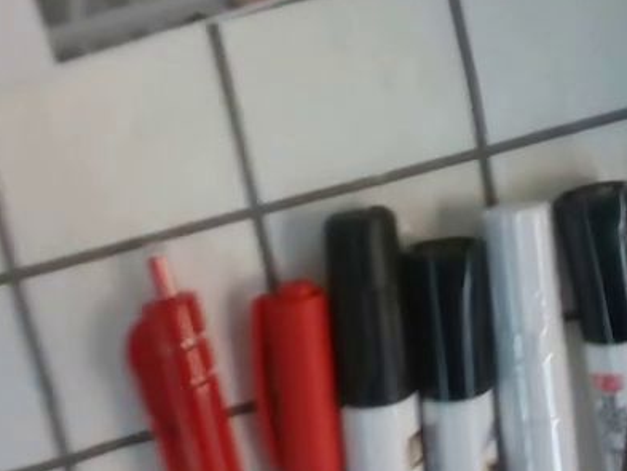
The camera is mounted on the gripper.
Could you estimate how far point x=343, y=353 is from the camera, in inches?
Answer: 8.5
Say how far point x=568, y=415 is from point x=575, y=150. I need it in inches.
Answer: 2.4
Is point x=425, y=454 at less than 11 inches from the camera?
Answer: yes
Distance, point x=343, y=353 to point x=425, y=454, in inches?
Answer: 1.2
Estimate depth: point x=576, y=315. I need it in inches.
Answer: 8.9
In three-dimensional space, how far apart are point x=576, y=315 and point x=235, y=45, in inches?
Answer: 4.0
depth from camera for point x=575, y=150
I need it in inches.
Answer: 8.8
